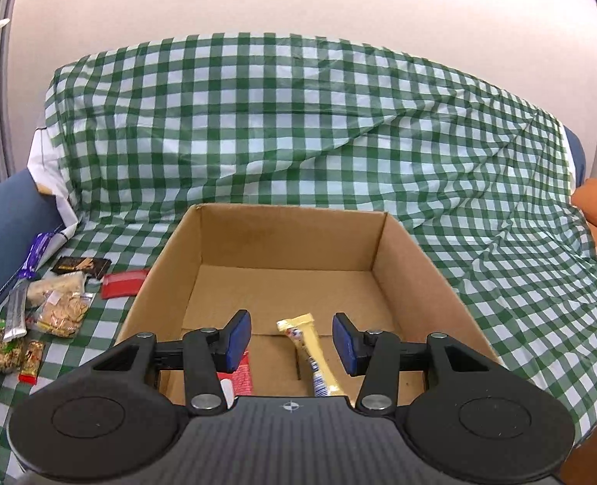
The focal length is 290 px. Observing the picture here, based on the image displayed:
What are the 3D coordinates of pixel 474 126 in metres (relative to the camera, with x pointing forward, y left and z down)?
(0.658, -0.498, -0.331)

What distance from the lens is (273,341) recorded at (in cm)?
31.7

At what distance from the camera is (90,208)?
552mm

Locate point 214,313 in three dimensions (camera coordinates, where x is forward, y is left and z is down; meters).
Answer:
(0.345, 0.106, 0.089)

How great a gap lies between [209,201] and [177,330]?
0.360 metres

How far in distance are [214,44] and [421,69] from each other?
520 mm

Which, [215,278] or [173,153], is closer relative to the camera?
[215,278]

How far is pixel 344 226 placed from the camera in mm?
406

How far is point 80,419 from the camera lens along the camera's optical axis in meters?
0.039

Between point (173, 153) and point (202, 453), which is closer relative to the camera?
point (202, 453)

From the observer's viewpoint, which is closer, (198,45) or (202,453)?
(202,453)

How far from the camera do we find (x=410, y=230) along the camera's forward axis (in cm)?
61.1

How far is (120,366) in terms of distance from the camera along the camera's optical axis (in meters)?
0.071

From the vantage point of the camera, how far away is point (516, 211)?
0.711 m

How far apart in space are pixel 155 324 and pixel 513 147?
3.328 ft

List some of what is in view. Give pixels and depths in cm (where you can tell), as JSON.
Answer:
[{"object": "orange cushion", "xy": [590, 207]}, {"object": "open cardboard box", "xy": [430, 269], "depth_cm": 28.9}, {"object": "red-and-white pack", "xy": [242, 375]}, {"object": "green checked cloth", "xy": [295, 126], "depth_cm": 59.9}, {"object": "yellow bar", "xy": [314, 354], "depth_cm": 25.7}]

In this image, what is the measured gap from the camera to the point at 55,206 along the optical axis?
0.448 meters

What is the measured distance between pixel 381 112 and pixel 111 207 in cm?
67.3
